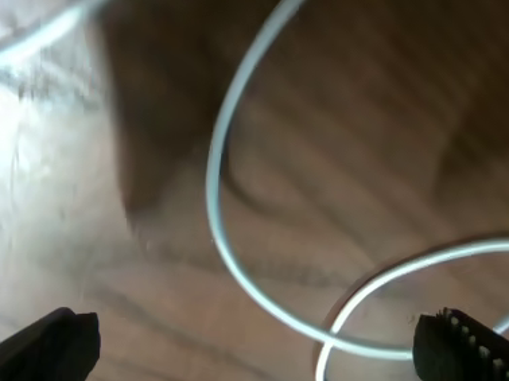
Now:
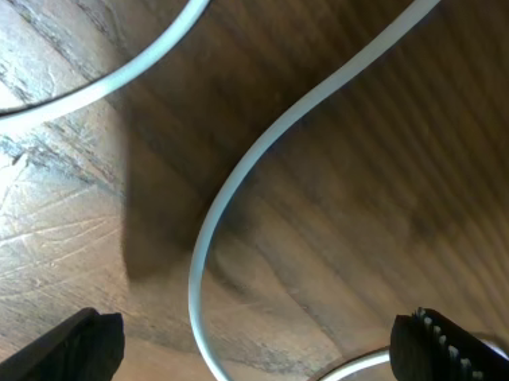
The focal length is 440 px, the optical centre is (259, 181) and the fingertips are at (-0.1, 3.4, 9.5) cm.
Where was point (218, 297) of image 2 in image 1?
[240, 216]
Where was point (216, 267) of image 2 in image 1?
[233, 183]
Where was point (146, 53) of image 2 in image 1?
out of view
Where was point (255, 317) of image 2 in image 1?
[281, 232]
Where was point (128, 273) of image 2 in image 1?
[146, 197]
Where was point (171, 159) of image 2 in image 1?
[166, 72]
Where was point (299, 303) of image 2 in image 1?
[325, 214]
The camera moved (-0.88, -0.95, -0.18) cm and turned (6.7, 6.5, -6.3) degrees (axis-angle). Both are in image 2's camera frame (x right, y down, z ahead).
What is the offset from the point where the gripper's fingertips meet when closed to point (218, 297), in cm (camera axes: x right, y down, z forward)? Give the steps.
In image 1: (240, 216)
Lens distortion: small
Corrected for the turn = (240, 216) rotated by (-6.7, -6.5, 6.3) degrees = (182, 264)
Disparity in x = 182 − 218 = -36 px
Pixels from centre = 182 − 259 = -77 px
Depth = (focal length × move right − pixels from centre × move ahead) / disparity = (440 × (-0.88) − (-77) × (-0.18)) / (-36) = (-387.2 − 13.86) / (-36) = -401.06 / (-36) = 11.1 cm
Right of the camera = (x − centre x) × depth / focal length = (218 − 259) × 11.1 / 440 = -1.0 cm
Down from the camera = (y − centre y) × depth / focal length = (297 − 181) × 11.1 / 440 = 2.9 cm
From the fingertips = (right, down, depth) − fingertips = (-1.0, 2.9, 11.1) − (-0.1, 3.4, 9.5) = (-0.9, -0.5, 1.6) cm
Between the fingers? no
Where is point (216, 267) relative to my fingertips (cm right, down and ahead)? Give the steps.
In image 1: (233, 183)
Lens distortion: small
Corrected for the turn = (233, 183) rotated by (-6.7, -6.5, 6.3) degrees = (179, 229)
Disparity in y = 229 − 267 = -38 px
Pixels from centre = 229 − 181 = 48 px
Depth = (focal length × move down − pixels from centre × move ahead) / disparity = (440 × (-0.95) − 48 × (-0.18)) / (-38) = (-418 − (-8.64)) / (-38) = -409.36 / (-38) = 10.8 cm
Right of the camera = (x − centre x) × depth / focal length = (216 − 259) × 10.8 / 440 = -1.1 cm
Down from the camera = (y − centre y) × depth / focal length = (267 − 181) × 10.8 / 440 = 2.1 cm
From the fingertips = (right, down, depth) − fingertips = (-1.1, 2.1, 10.8) − (-0.1, 3.4, 9.5) = (-1.0, -1.3, 1.3) cm
Between the fingers? no
